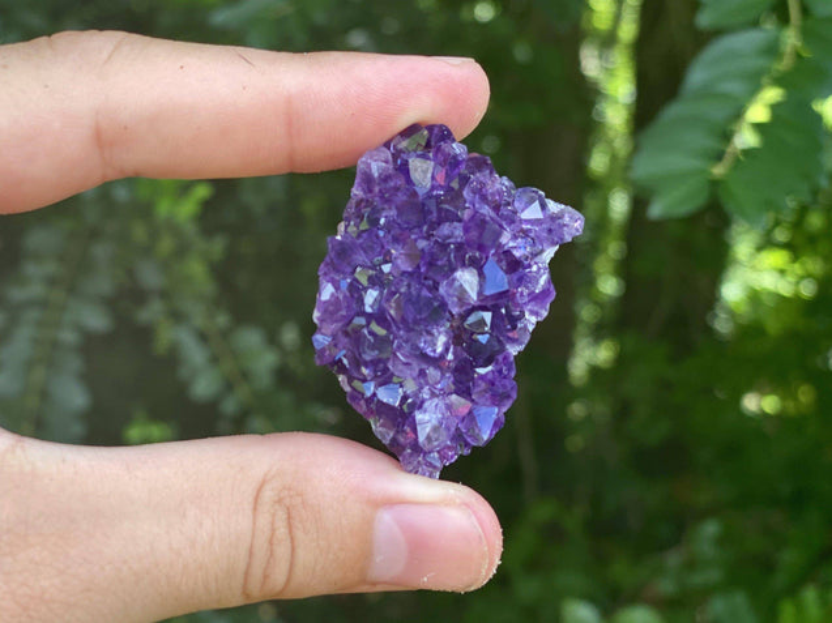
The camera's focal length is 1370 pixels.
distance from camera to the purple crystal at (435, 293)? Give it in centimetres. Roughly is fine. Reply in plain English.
Depth: 17 cm.
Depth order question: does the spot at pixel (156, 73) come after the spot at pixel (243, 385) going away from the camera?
nope
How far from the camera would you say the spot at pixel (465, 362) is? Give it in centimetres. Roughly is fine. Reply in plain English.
Close to 18 cm.
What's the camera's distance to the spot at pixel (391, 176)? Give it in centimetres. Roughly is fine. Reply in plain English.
Roughly 18 cm from the viewpoint.
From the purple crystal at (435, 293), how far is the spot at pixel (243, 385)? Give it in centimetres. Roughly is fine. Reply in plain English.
Close to 8 cm.
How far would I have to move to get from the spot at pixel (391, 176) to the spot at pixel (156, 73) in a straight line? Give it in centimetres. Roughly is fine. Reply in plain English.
Close to 4 cm.
